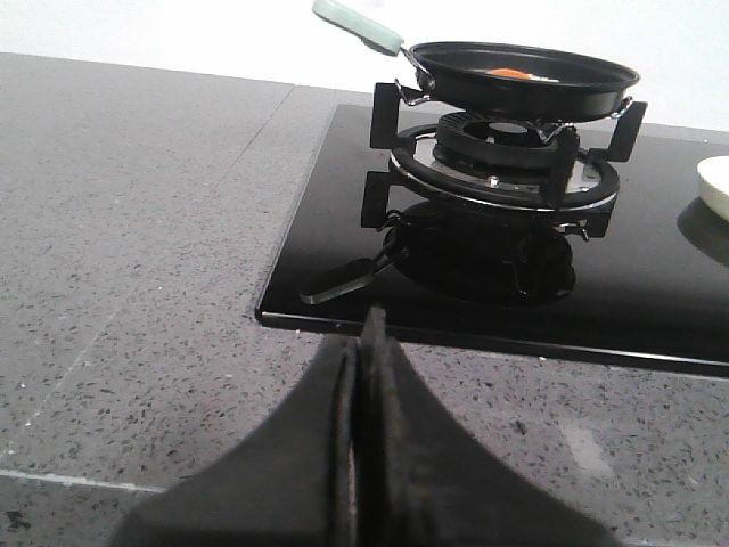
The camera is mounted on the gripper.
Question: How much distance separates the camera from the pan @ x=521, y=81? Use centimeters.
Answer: roughly 34.9 centimeters

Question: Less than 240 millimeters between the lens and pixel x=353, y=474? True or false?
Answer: true

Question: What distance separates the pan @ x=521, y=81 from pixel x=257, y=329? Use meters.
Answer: roughly 0.226 meters

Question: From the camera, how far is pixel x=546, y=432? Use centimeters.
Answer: roughly 20.5 centimeters

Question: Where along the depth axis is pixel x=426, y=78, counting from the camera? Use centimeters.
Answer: roughly 38.9 centimeters

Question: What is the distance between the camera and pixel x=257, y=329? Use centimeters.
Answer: roughly 24.2 centimeters

